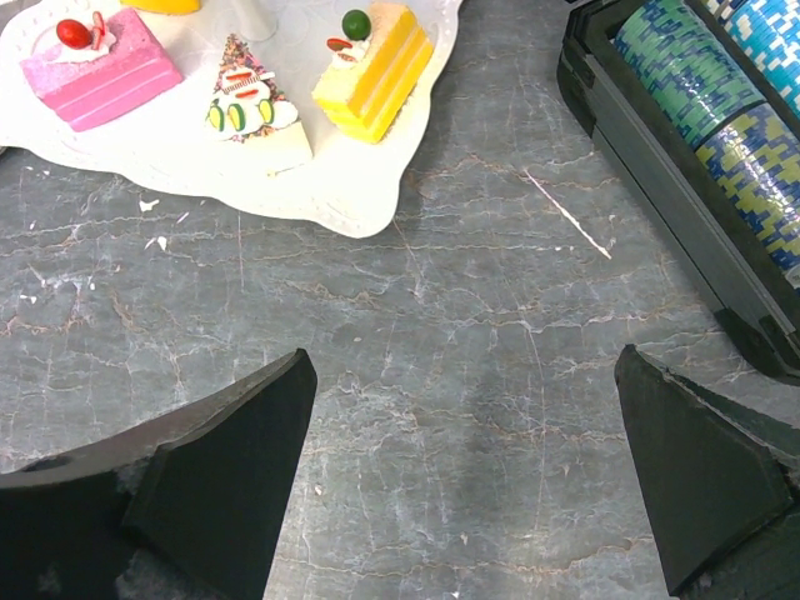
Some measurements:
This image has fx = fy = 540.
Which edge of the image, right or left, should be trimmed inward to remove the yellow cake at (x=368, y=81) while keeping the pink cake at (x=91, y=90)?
right
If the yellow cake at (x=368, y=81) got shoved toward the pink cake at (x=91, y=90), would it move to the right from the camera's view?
no
